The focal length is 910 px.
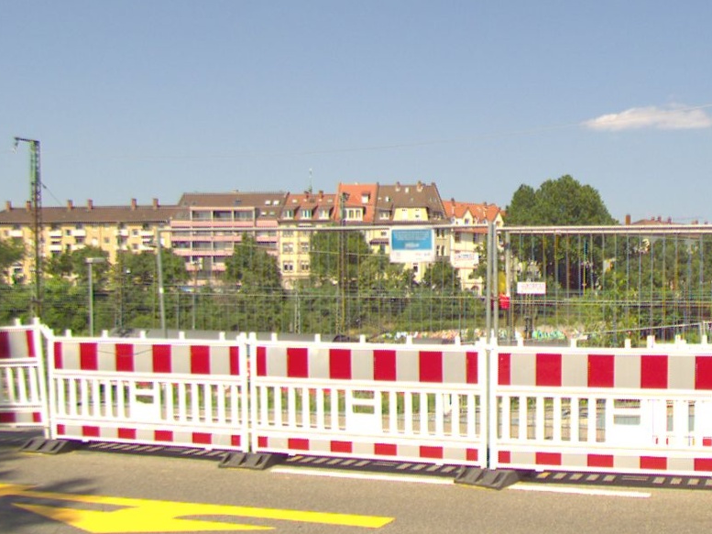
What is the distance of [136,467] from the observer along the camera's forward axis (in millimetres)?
7924

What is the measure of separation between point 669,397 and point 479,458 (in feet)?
5.14

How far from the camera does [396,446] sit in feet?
24.0

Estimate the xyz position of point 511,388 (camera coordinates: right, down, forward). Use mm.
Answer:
(1292, 967, 7337)

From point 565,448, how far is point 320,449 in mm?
2043

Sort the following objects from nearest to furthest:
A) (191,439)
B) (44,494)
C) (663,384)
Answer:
(663,384)
(44,494)
(191,439)

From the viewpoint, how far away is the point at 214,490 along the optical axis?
7018mm

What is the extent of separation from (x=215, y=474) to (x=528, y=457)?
262 cm

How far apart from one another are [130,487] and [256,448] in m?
1.39

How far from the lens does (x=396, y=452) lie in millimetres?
7312

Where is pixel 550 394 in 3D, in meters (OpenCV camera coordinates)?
(1.59, 1.00, 7.24)

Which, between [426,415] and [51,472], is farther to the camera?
[426,415]

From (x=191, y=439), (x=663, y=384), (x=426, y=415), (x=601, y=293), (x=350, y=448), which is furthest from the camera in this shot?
(x=601, y=293)

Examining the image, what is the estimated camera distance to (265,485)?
23.4 ft

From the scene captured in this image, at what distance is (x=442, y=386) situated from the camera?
7516mm

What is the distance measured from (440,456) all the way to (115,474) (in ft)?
8.83

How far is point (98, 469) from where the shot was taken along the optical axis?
25.9ft

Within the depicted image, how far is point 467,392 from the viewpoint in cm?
760

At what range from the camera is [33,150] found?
56.8 metres

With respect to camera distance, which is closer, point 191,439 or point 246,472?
point 246,472

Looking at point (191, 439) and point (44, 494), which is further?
point (191, 439)

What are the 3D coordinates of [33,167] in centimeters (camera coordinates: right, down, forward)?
(-1852, -544, 5671)

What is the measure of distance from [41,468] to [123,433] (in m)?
0.75
